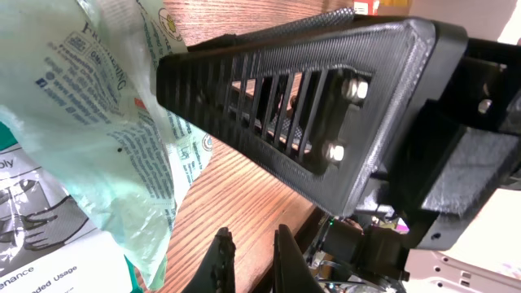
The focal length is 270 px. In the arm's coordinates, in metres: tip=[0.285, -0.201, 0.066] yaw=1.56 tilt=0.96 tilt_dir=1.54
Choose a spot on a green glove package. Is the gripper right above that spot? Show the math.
Green glove package: at (53, 31)
Spot straight below the gripper: (130, 168)
Error right in the picture ≈ -0.017 m
Error up in the picture ≈ 0.067 m
Picture right, in the arm's axes = (cos(yaw), sin(yaw)) = (cos(1.56), sin(1.56)) = (0.011, 1.000)
Picture up, in the arm's axes = (-sin(yaw), cos(yaw)) = (-1.000, 0.011)
Move = error right × picture right + error up × picture up = -0.017 × (0.011, 1.000) + 0.067 × (-1.000, 0.011) = (-0.067, -0.016) m
Target = tip + move = (0.285, -0.201) + (-0.067, -0.016) = (0.218, -0.217) m
Distance to move = √((-0.067)² + (-0.016)²) = 0.069 m
Lined up (within 0.02 m)? 0.069 ≥ 0.02, so no
